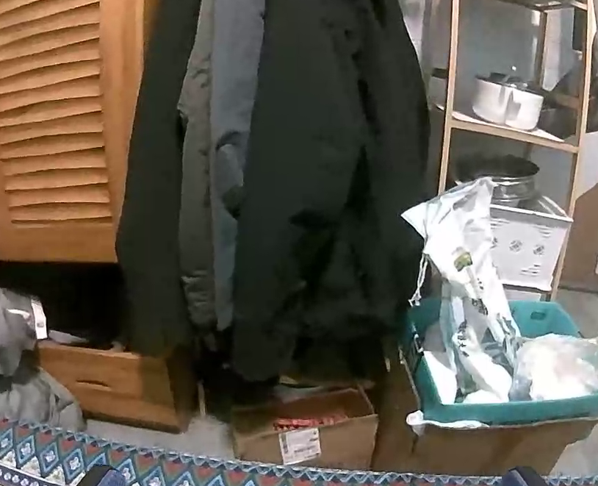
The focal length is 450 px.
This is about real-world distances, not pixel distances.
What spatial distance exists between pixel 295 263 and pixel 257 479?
295 millimetres

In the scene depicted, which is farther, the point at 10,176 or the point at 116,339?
the point at 116,339

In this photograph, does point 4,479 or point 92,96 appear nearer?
point 4,479

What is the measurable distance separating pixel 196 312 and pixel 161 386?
0.898 feet

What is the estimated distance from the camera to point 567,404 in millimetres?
582

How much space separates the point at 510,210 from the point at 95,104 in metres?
0.75

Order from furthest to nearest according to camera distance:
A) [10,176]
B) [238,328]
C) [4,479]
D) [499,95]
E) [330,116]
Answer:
[499,95]
[10,176]
[238,328]
[330,116]
[4,479]

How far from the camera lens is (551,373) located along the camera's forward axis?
0.63 metres

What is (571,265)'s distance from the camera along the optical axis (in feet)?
5.50

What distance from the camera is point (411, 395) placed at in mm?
662

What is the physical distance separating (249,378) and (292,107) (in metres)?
0.40

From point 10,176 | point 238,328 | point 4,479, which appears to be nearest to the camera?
point 4,479

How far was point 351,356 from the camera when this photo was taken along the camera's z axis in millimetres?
972

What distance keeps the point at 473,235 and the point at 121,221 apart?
0.56 m

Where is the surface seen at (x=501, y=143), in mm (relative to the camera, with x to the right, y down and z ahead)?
(502, -270, 1047)

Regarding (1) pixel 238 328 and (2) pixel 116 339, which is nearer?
(1) pixel 238 328

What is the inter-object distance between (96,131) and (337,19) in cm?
40.7

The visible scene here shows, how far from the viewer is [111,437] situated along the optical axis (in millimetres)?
899

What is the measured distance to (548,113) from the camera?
0.90 meters

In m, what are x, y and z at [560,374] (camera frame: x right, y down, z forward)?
(0.434, 0.198, 0.630)

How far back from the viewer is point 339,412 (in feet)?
2.70

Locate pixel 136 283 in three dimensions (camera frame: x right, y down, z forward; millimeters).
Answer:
(-256, 56, 678)

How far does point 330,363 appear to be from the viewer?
38.11 inches
